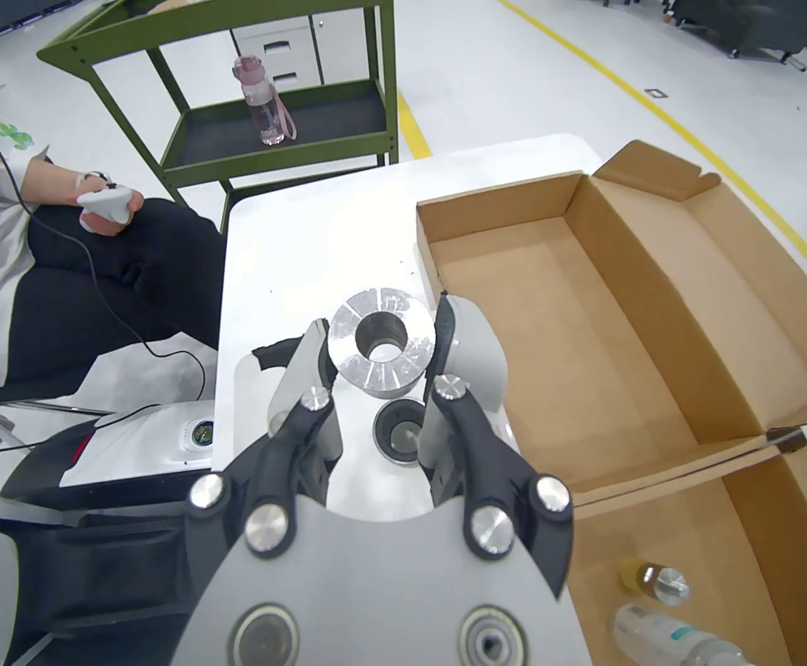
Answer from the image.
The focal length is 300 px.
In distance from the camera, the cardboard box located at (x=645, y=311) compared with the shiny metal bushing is farther.
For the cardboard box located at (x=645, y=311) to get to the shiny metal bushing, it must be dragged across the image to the left.
